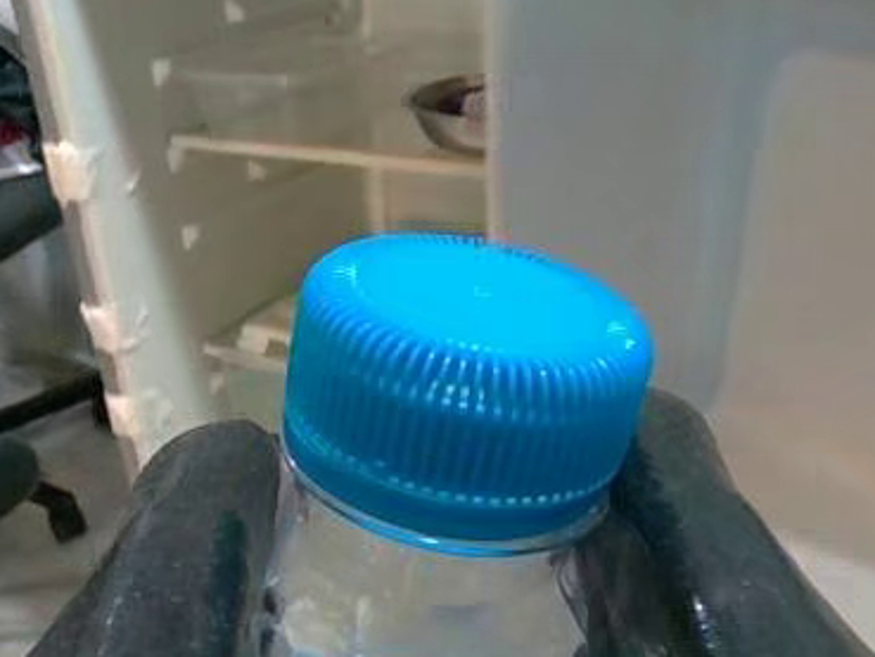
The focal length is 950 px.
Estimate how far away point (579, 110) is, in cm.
32.0
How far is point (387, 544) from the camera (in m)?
0.076
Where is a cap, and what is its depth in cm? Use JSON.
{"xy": [468, 387], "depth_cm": 6.7}
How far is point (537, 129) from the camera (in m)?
0.323
